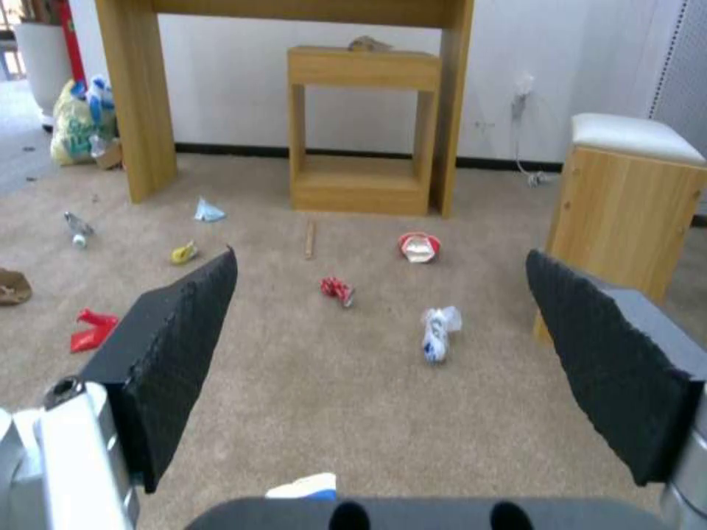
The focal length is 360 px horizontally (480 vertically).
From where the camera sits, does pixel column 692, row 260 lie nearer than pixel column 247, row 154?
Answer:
yes
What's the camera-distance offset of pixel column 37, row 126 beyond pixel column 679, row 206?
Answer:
about 169 cm
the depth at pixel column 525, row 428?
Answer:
about 73 cm
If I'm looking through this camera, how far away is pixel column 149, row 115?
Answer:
about 158 cm
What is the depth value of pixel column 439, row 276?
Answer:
about 116 cm
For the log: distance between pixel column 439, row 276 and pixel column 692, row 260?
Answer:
about 101 cm
